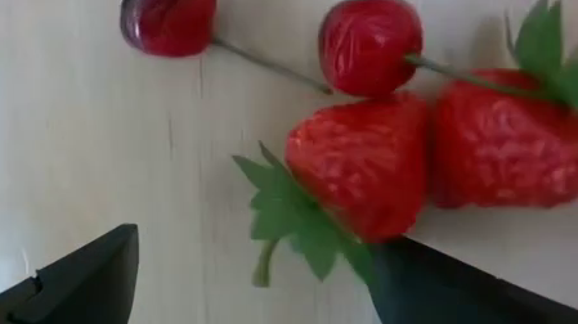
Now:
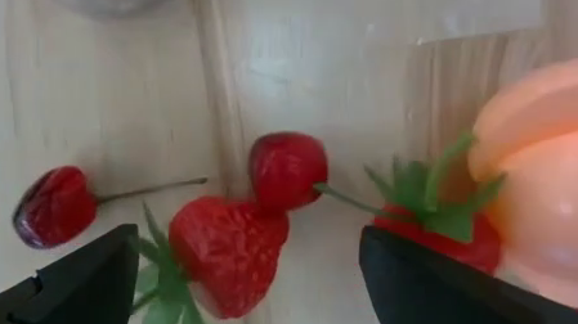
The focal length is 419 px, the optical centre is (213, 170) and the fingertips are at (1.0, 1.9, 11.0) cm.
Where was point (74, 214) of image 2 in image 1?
[189, 35]
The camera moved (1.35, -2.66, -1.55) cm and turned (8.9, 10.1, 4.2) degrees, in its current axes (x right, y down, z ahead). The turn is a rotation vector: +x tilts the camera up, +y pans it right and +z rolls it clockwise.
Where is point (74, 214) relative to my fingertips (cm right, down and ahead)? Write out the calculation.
Same point in image 1: (189, 35)
Lens distortion: small
With the camera's turn undone = (189, 35) rotated by (-8.9, -10.1, -4.2) degrees = (108, 106)
Shift in y = 106 - 214 = -108 px
Pixels from centre = 106 - 170 = -64 px
Depth = (focal length · move down - pixels from centre · move ahead) / shift = (419 · (-2.66) - (-64) · (-1.55)) / (-108) = (-1114.54 - 99.2) / (-108) = -1213.74 / (-108) = 11.2 cm
Right of the camera = (x - centre x) · depth / focal length = (74 - 213) · 11.2 / 419 = -3.7 cm
Down from the camera = (y - centre y) · depth / focal length = (214 - 170) · 11.2 / 419 = 1.2 cm
Offset = (right, down, depth) - fingertips = (-3.7, 1.2, 11.2) - (1.0, 1.9, 11.0) = (-4.7, -0.7, 0.2) cm
Between the fingers? maybe
